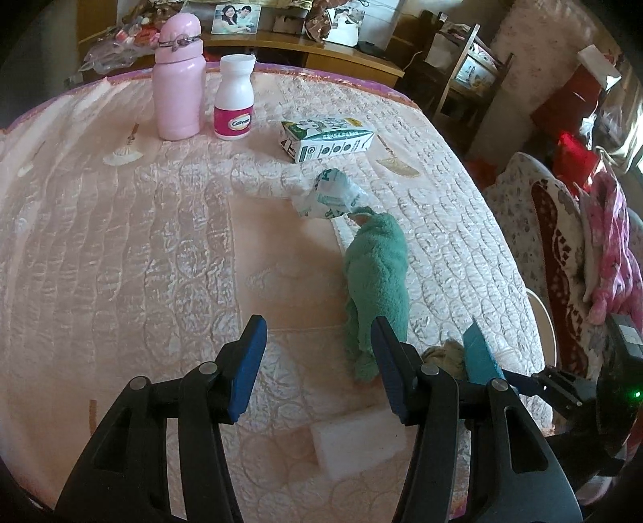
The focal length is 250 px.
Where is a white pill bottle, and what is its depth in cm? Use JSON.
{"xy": [234, 99], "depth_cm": 22.5}
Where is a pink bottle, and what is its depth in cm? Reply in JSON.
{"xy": [179, 77], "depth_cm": 18.0}
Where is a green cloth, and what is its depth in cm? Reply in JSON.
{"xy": [378, 282], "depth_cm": 16.1}
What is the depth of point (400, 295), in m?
0.163
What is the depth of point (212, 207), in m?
0.216
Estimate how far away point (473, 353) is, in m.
0.161
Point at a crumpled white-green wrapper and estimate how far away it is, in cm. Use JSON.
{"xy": [330, 195], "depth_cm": 19.7}
